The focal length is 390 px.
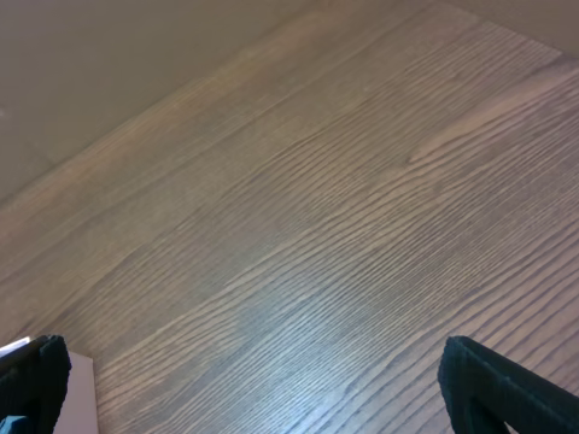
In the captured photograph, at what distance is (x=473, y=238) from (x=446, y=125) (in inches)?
6.32

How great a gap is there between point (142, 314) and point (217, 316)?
97 mm

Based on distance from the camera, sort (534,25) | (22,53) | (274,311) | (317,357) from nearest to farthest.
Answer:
(317,357) → (274,311) → (22,53) → (534,25)

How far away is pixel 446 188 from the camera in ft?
1.545

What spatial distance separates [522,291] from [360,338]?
0.527 feet

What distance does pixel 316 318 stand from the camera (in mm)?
419

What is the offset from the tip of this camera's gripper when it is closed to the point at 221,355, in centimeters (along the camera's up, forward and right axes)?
(-11.4, 32.2, -6.3)

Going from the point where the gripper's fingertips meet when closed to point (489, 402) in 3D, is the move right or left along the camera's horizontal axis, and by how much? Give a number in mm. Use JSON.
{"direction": "right", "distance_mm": 49}

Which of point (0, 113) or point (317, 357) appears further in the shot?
point (0, 113)

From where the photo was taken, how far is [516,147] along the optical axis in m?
0.481

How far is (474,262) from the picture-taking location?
1.382 feet

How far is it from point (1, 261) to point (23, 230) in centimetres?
5.4

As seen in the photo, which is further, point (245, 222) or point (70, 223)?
point (70, 223)

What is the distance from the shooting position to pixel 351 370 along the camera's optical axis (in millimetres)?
387

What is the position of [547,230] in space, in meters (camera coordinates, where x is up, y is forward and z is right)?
(-0.014, 0.424, 0.259)

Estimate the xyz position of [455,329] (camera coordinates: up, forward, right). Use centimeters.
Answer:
(-10.8, 39.1, 15.6)

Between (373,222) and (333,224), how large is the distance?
4.5 cm

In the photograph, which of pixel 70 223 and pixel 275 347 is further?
pixel 70 223

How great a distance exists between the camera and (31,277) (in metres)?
0.515

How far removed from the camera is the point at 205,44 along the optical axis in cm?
64.2

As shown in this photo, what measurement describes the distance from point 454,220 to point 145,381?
0.382 meters

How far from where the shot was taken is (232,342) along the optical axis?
0.420m

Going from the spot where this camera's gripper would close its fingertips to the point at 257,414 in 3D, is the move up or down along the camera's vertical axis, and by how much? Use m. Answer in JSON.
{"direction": "down", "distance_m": 0.158}

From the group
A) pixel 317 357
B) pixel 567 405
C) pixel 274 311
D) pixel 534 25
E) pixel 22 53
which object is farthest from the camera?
pixel 534 25

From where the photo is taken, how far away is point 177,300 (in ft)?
1.501

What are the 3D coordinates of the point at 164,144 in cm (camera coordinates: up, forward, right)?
(11.5, 60.1, -19.8)

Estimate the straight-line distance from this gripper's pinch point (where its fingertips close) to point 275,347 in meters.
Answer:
0.332
